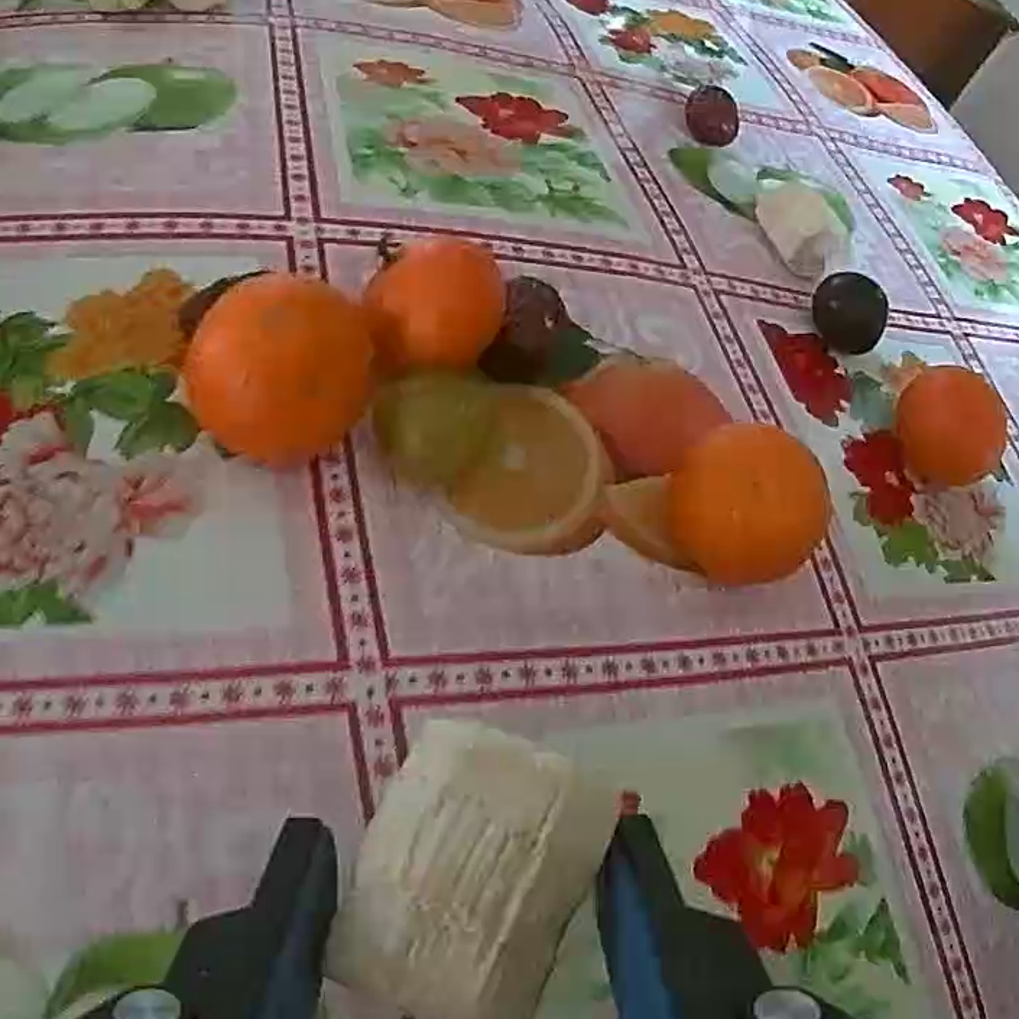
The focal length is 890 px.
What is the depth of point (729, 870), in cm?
16.6
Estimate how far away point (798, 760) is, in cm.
18.2
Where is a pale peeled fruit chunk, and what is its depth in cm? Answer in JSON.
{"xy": [487, 839], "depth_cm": 10.4}
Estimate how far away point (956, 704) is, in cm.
20.6
